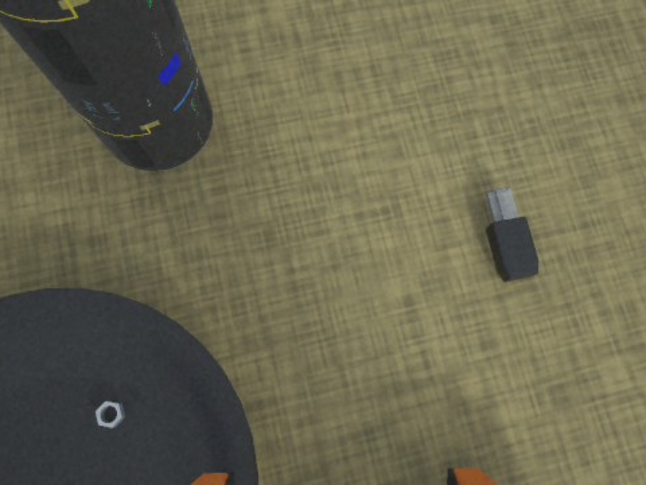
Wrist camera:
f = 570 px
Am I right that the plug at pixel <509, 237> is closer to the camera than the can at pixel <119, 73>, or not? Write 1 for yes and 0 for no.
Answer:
0
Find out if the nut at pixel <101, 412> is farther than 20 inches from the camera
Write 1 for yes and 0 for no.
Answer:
0
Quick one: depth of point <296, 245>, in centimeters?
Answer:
Approx. 26.8 centimeters
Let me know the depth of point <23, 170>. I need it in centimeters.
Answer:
Approx. 27.3 centimeters
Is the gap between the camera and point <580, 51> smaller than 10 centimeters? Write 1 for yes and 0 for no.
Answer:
0
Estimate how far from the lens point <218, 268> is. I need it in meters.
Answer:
Approx. 0.264 meters
